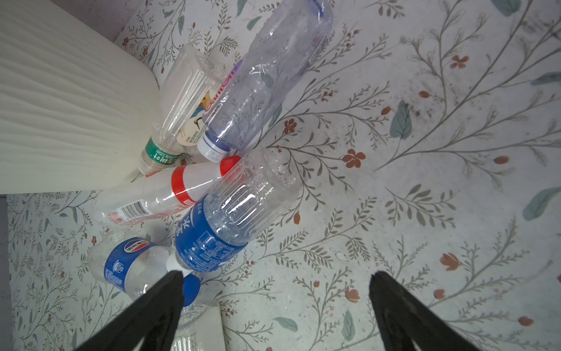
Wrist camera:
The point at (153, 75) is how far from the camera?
~12.8 inches
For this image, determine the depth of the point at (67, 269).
~15.2 inches
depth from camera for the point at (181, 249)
~7.2 inches
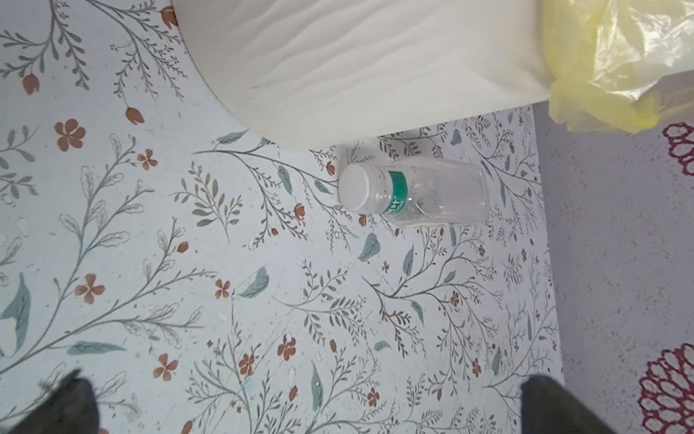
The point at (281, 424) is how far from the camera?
~13.0 inches
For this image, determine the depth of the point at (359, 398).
~15.4 inches
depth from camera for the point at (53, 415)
~3.4 inches
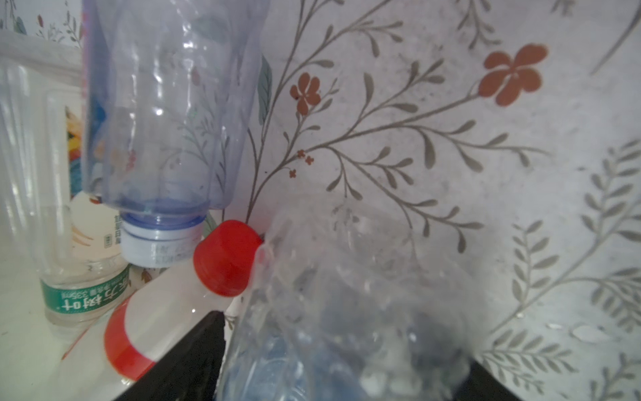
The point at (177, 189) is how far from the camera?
~3.4 inches
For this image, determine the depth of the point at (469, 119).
~3.2 inches
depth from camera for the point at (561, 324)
~3.2 inches
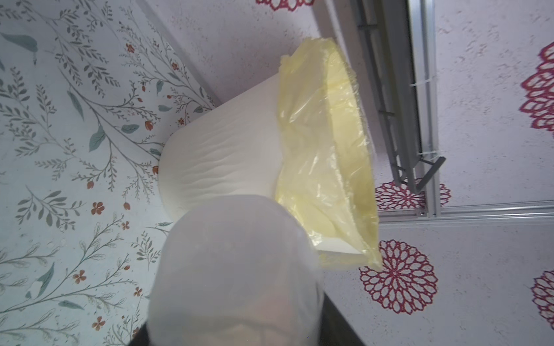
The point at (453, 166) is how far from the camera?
~25.4 inches
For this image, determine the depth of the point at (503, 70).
~17.5 inches
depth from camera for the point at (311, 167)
~8.4 inches
